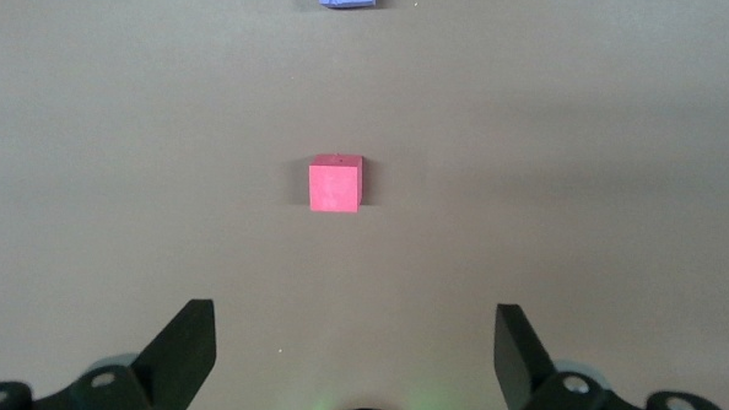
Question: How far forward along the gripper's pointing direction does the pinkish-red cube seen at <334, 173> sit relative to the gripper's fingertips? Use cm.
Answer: Close to 41.9 cm.

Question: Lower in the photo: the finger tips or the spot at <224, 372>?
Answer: In the photo, the spot at <224, 372> appears lower than the finger tips.

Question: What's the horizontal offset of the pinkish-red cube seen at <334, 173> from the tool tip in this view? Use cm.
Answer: Just about 5.3 cm left.

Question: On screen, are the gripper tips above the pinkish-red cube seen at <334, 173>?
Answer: No.

